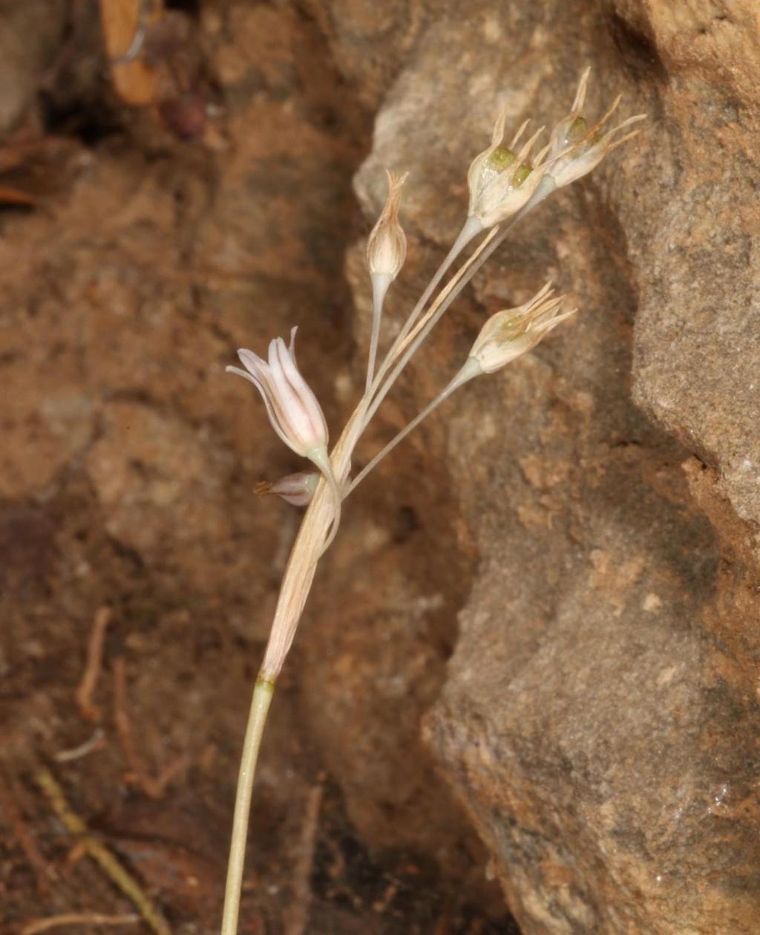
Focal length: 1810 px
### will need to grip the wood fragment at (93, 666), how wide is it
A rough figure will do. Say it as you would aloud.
two millimetres

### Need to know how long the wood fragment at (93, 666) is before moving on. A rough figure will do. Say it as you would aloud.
twelve millimetres

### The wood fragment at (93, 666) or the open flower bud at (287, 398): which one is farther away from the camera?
the wood fragment

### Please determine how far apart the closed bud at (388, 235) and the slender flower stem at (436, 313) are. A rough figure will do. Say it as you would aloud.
twelve millimetres

